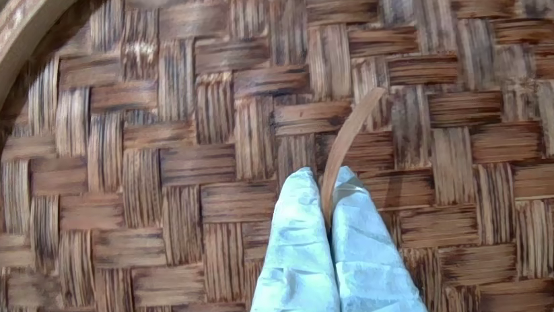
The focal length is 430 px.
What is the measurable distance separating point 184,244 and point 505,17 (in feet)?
0.508

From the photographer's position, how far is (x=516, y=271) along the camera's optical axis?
0.529ft

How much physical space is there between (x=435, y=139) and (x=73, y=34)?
0.151m

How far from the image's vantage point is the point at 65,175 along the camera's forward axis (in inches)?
6.96

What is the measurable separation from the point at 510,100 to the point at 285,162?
9.2 centimetres

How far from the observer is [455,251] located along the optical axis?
0.162m

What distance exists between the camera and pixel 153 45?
0.181m

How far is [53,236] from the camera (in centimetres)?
17.5

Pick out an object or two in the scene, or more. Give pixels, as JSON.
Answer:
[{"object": "thin bamboo strip", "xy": [349, 129]}]

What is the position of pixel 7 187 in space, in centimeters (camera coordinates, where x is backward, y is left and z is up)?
(-17.8, 10.9, -1.3)

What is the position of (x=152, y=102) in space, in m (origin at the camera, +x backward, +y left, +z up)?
(-0.178, 0.050, 0.021)

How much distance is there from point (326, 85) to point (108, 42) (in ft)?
0.294

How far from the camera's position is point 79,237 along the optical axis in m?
0.174

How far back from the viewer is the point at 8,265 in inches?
6.88

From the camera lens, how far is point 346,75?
0.172 metres
